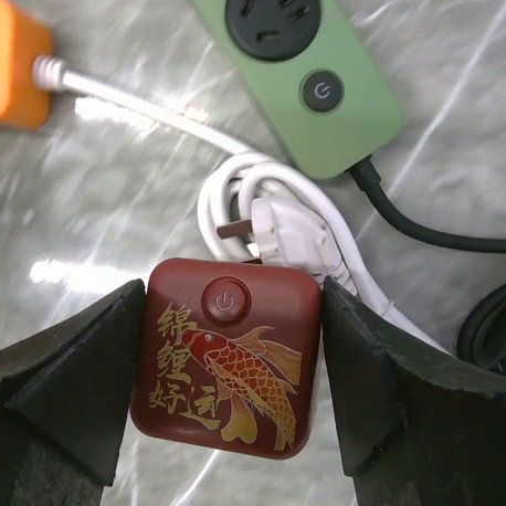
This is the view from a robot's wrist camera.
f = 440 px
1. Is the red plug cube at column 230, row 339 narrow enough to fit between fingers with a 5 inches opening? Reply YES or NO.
YES.
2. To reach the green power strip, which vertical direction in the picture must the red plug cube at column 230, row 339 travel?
up
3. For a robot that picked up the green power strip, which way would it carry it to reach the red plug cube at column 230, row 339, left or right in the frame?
left
